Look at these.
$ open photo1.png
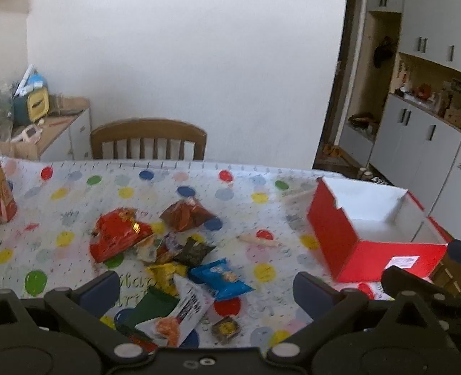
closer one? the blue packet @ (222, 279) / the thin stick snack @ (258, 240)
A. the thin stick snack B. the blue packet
B

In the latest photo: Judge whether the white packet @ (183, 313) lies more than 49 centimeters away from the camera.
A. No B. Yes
A

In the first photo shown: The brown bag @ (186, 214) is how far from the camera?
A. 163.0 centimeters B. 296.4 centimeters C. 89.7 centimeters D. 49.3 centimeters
D

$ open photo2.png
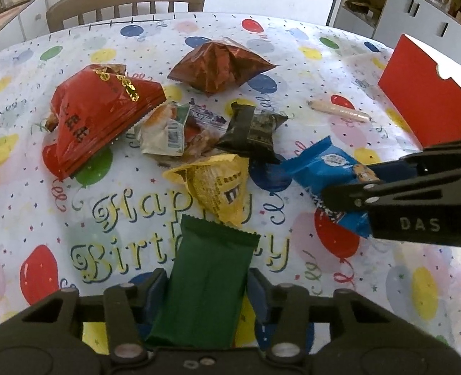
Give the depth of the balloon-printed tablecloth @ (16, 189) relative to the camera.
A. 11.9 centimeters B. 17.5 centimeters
B

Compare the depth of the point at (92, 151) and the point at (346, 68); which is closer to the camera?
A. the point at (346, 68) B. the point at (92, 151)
B

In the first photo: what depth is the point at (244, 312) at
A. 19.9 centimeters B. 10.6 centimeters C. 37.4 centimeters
C

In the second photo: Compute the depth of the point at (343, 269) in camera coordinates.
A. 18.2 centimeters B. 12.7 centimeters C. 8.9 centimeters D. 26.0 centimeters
A

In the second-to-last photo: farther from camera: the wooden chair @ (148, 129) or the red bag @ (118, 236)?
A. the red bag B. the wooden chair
B

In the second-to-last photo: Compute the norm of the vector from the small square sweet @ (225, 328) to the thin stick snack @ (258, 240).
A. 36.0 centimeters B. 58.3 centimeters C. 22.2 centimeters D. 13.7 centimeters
C

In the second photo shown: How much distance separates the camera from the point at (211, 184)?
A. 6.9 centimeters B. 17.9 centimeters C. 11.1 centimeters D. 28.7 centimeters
B

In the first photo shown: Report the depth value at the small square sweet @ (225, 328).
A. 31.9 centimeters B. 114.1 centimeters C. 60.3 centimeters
A

